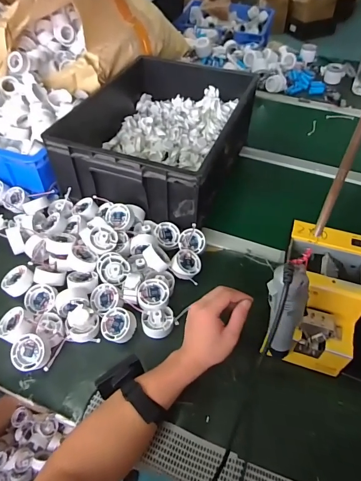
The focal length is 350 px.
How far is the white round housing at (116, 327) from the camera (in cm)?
59.5
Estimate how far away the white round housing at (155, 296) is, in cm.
61.6
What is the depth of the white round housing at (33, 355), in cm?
55.8
